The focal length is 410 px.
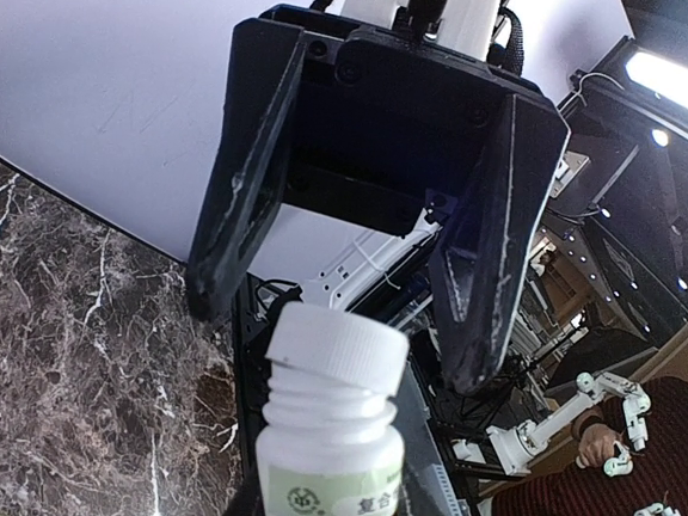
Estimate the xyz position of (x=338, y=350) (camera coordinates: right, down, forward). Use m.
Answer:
(-0.001, 0.015, 0.067)

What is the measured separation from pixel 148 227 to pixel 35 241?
0.249m

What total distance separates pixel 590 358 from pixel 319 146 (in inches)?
112.69

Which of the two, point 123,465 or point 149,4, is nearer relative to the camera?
point 123,465

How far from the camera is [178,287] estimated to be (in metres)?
0.594

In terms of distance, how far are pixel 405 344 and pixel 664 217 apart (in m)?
4.827

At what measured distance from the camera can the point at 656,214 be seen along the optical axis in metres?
3.590

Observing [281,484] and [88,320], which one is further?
[88,320]

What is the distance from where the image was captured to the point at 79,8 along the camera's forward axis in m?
0.419

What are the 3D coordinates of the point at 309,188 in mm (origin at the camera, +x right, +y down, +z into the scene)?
(-12, -25, 144)

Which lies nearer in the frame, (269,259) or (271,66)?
(271,66)

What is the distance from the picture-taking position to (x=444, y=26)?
0.119m

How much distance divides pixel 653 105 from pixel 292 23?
66.7 centimetres

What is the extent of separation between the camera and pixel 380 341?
2.74 inches

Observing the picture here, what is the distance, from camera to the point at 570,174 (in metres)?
0.729

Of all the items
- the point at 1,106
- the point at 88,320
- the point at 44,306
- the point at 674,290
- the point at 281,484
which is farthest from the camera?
the point at 674,290

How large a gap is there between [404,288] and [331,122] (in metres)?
0.772

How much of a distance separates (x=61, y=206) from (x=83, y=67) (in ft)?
0.688

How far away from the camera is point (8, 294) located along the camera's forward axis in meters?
0.347

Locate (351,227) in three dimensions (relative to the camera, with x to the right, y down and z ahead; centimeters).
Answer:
(1.5, -5.8, 78.2)

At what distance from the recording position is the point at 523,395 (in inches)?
133.25

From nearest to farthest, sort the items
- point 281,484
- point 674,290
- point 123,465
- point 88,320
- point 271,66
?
point 281,484 < point 271,66 < point 123,465 < point 88,320 < point 674,290

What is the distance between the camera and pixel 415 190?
141 mm
